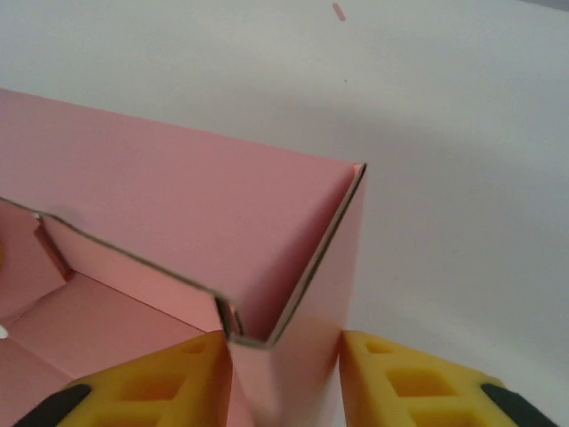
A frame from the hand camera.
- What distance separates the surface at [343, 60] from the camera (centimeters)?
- 36.2 cm.
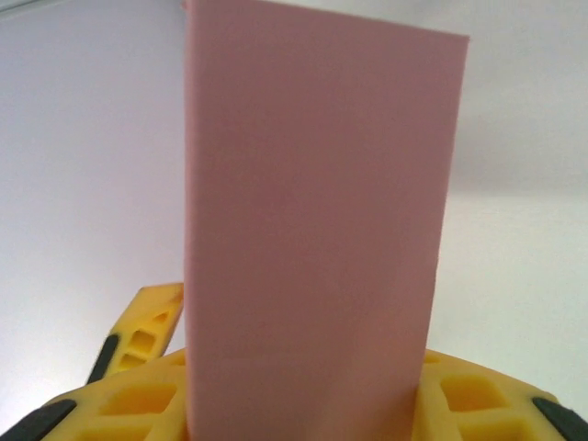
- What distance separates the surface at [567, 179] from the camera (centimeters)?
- 18.3 cm.
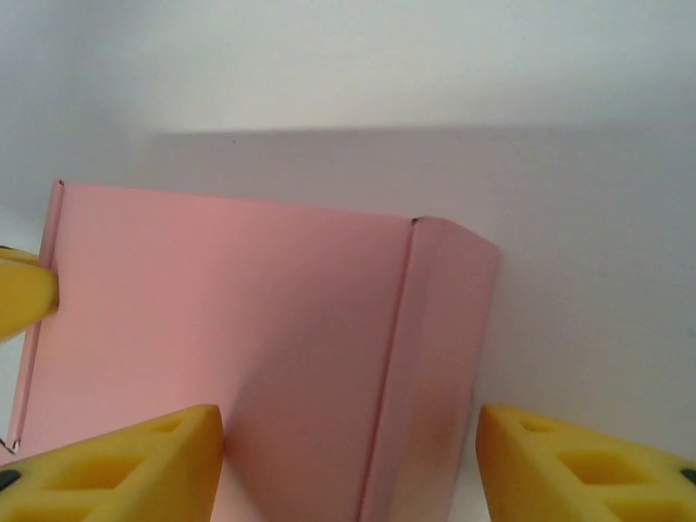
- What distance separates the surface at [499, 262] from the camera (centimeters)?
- 10.5 cm.
